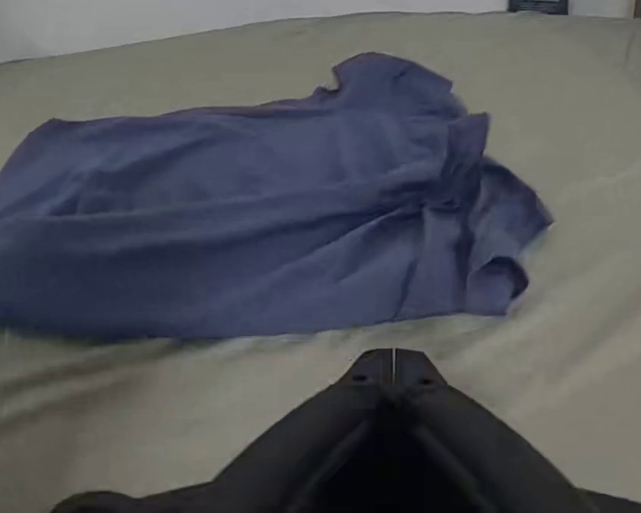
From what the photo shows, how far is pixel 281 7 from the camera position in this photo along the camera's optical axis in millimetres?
981

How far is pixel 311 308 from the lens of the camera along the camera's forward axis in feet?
0.985

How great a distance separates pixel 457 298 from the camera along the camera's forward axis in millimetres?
285

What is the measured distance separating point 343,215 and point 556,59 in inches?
20.20

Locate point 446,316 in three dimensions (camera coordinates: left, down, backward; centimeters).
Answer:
(-8.4, 4.3, -28.5)

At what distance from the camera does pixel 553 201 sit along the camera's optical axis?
34.4 centimetres

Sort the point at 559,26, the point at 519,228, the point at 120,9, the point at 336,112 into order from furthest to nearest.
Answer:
the point at 120,9 > the point at 559,26 > the point at 336,112 > the point at 519,228

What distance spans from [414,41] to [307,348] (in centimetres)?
65.0

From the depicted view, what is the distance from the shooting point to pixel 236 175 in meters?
0.424

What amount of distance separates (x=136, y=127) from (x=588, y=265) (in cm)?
51.2

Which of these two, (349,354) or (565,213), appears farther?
(565,213)

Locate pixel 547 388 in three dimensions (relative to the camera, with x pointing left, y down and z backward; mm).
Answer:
(-133, 87, -233)

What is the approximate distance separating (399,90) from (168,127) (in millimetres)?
290

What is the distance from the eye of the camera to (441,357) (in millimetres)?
263

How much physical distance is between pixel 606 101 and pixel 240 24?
0.928 metres

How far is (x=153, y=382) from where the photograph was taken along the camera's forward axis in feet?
0.898

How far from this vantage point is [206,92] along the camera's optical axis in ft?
2.031

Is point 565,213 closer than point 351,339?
No

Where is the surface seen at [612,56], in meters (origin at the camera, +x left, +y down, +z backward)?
(-0.498, -0.331, -0.558)

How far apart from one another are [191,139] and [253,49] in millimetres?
405

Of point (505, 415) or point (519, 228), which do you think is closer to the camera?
point (505, 415)

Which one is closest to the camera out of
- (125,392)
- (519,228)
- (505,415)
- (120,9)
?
(505,415)

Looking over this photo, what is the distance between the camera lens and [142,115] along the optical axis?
58.1 cm
